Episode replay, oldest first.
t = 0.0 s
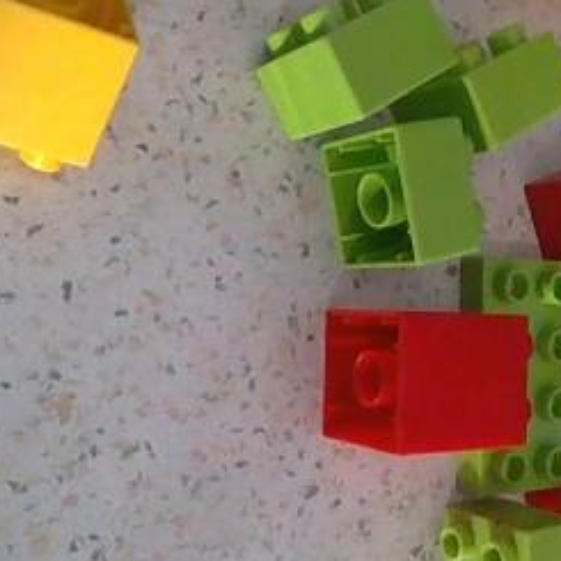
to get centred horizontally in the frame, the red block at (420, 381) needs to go left.
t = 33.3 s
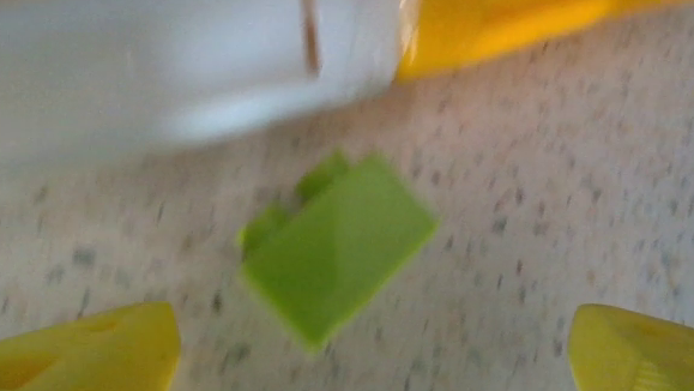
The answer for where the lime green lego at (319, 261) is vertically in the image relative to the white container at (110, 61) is down.
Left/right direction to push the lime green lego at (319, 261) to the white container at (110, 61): left.
